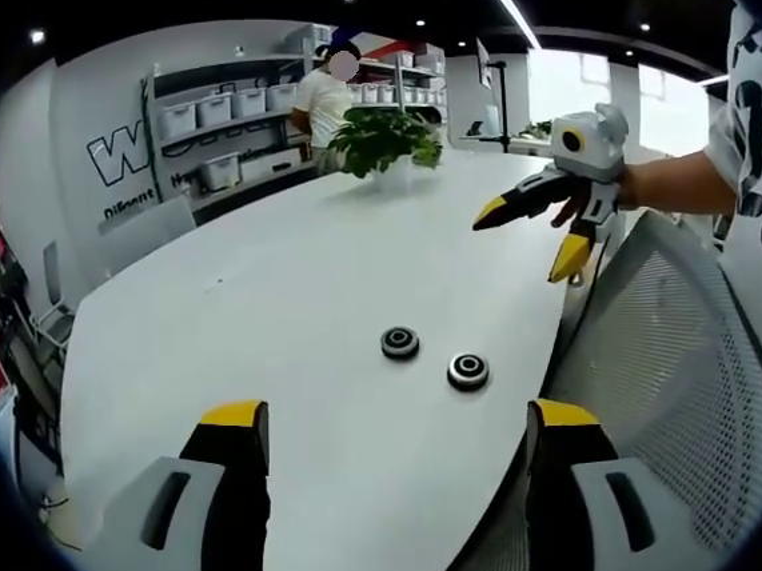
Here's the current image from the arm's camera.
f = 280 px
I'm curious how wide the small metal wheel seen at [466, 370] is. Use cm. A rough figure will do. 4 cm
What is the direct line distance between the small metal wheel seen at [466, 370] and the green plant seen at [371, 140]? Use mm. 783 mm
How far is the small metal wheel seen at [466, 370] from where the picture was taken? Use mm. 270 mm
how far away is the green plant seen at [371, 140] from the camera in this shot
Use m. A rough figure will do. 0.82 m
